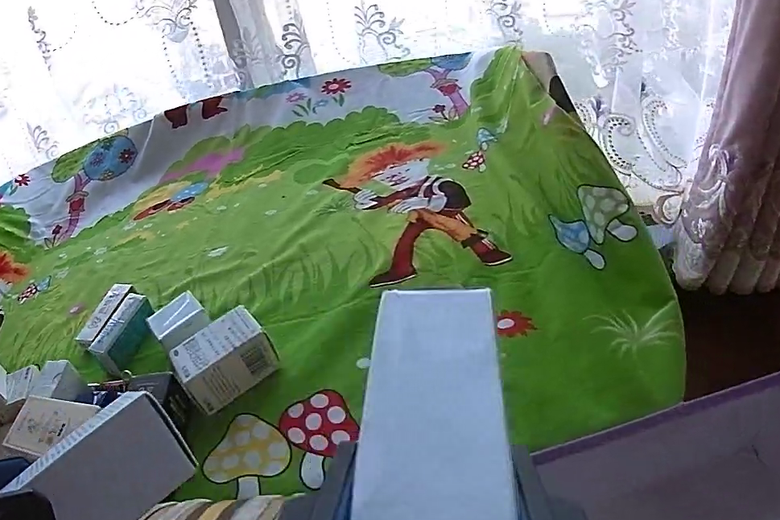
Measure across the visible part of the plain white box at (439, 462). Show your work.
Real size ≈ 3.3 cm
Edges: (356, 464), (511, 462)
Size in the image = √((511 − 356)² + (464 − 462)²) = 155 px
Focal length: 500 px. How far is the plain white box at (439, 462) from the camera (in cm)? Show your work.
Depth = focal length × real size ÷ size in the image = 500 × 3.3 ÷ 155 = 10.6 cm
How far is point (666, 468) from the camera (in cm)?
33.4
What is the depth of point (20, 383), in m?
0.31
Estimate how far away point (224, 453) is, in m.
0.31
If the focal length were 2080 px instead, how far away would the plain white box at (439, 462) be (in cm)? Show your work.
Depth = focal length × real size ÷ size in the image = 2080 × 3.3 ÷ 155 = 44.3 cm
